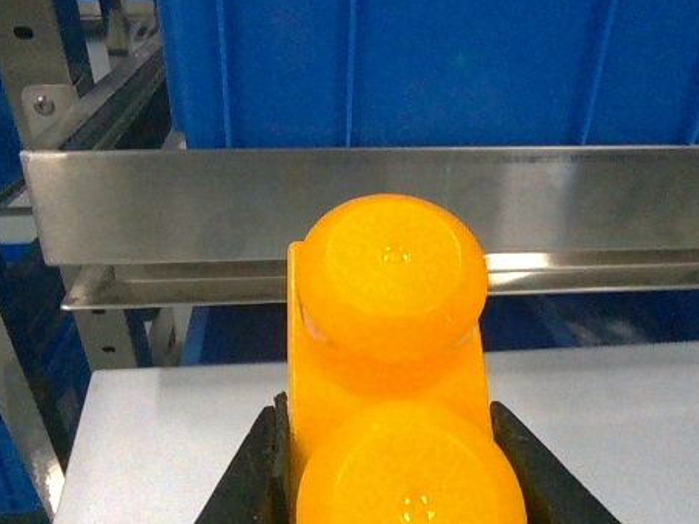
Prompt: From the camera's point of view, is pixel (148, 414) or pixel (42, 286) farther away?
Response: pixel (42, 286)

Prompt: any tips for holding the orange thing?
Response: grip it evenly from both sides of its narrower middle so it doesn't slip on the smooth, rounded surface.

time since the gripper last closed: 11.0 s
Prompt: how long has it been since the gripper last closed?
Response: it's been 11.0 s since the gripper last closed.

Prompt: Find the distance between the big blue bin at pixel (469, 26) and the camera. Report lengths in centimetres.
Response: about 32.8 centimeters

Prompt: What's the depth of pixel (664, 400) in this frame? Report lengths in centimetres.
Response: about 44.4 centimeters

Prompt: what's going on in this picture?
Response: a smooth orange object with two rounded ends sits between dark gripper fingers, with a white surface and a metal rack holding something blue behind it.

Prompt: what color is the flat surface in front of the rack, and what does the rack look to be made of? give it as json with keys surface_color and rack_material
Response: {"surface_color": "white", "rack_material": "metal"}

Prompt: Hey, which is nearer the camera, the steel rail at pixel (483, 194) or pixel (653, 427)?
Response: the steel rail at pixel (483, 194)

